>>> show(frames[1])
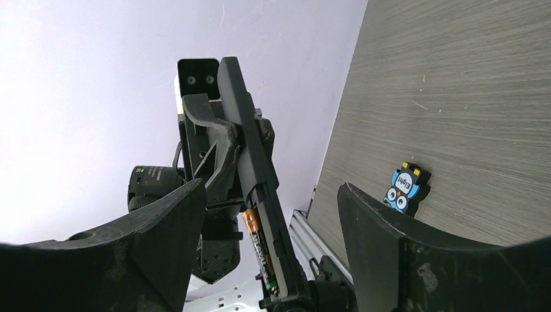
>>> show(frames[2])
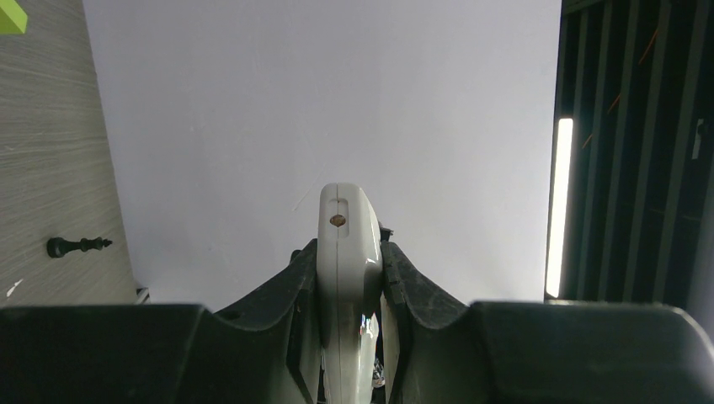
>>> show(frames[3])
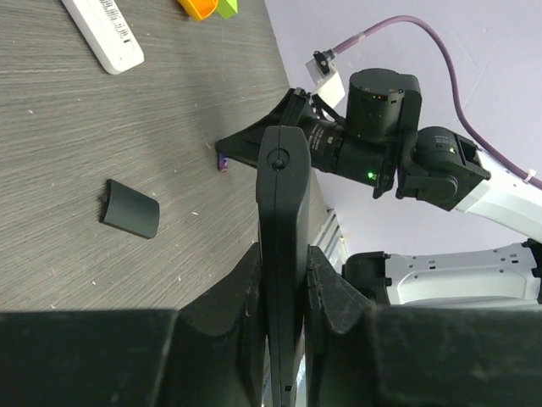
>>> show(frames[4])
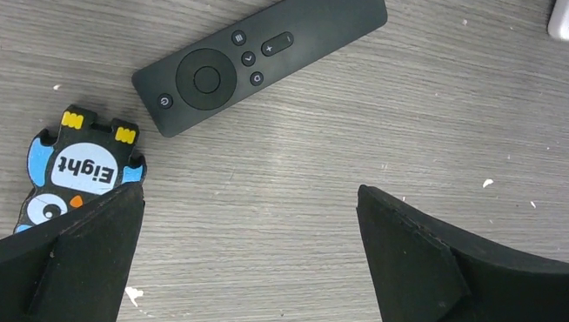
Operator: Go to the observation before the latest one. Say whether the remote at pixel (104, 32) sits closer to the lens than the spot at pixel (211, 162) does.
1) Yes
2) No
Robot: 1
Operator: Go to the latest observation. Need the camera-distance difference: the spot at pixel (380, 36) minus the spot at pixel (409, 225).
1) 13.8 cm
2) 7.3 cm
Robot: 1
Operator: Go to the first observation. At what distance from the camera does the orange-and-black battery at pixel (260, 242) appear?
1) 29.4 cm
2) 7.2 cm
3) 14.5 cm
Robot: 3
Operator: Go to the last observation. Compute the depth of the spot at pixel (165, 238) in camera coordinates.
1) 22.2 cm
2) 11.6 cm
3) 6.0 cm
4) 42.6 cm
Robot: 1
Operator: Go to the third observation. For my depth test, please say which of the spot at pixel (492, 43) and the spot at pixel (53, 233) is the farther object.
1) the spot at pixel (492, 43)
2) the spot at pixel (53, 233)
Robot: 1
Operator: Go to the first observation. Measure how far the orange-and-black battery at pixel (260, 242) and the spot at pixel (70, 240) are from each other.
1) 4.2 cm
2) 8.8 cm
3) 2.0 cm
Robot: 2
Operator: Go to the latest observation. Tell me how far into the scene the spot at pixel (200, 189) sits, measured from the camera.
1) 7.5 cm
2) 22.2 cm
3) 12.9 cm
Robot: 2
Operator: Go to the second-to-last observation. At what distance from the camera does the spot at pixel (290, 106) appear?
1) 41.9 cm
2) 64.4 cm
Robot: 1
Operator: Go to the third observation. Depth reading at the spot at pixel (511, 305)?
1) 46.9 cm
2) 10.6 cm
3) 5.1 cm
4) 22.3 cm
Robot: 1
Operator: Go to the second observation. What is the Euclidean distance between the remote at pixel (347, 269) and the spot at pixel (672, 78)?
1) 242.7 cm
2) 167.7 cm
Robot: 1
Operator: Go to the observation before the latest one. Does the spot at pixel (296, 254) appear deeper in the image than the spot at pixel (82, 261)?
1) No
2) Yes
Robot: 1
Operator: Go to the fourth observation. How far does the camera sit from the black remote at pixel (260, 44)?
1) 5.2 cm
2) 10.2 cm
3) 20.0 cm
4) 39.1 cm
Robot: 3
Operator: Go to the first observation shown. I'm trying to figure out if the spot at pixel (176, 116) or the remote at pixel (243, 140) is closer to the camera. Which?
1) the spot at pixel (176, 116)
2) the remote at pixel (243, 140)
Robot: 2
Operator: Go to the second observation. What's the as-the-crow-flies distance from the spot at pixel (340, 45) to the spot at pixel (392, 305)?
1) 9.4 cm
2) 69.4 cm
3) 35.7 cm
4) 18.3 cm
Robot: 2
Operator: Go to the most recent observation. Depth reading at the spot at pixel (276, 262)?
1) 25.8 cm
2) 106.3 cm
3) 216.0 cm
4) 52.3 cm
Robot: 1
